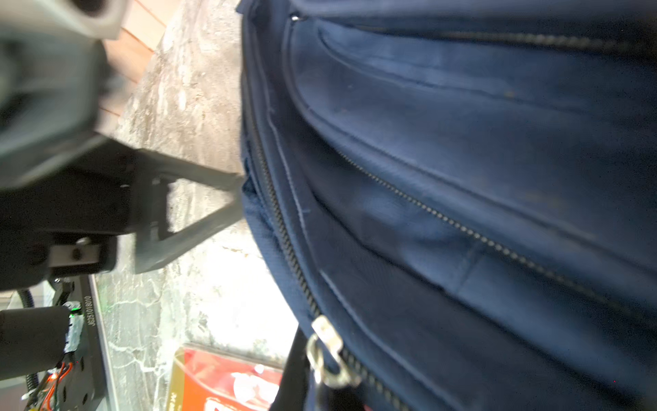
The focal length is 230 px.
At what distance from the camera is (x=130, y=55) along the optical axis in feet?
1.401

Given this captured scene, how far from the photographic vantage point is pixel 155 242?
123mm

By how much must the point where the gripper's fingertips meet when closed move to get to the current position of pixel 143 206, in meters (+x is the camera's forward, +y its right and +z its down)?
(0.033, -0.092, -0.048)

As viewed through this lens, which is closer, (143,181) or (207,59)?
(143,181)

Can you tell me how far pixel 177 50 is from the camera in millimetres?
341

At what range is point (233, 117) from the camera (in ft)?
0.744

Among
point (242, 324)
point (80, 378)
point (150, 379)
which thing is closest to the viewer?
point (242, 324)

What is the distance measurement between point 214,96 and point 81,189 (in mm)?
178

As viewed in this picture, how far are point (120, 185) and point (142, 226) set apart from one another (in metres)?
0.025

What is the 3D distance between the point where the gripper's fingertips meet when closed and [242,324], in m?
0.088

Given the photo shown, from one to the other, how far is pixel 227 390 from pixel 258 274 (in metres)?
0.065

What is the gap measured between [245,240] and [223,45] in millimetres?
228

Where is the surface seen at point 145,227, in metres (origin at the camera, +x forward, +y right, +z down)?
(0.125, -0.090, 0.014)

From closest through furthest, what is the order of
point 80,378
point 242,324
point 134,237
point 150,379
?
point 134,237
point 242,324
point 150,379
point 80,378

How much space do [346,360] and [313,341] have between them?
12 millimetres

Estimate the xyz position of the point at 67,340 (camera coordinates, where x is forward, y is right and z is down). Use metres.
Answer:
(0.252, -0.269, 0.144)

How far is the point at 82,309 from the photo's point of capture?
273 mm

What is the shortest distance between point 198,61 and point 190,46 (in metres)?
0.046

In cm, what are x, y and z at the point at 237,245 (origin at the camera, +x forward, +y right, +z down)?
(18.2, -5.9, 3.3)

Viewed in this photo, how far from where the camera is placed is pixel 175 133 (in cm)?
28.2

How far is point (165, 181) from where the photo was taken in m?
0.135

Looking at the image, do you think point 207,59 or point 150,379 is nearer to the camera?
point 150,379

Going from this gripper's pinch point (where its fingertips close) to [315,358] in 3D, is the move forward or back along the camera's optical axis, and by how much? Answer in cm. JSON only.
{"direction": "back", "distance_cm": 2.3}

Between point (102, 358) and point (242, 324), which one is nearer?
point (242, 324)

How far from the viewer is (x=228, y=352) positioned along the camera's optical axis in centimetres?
16.1

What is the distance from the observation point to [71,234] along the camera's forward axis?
0.115 metres

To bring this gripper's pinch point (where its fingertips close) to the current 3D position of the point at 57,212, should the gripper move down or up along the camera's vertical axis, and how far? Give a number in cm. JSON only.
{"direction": "up", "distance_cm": 4.6}
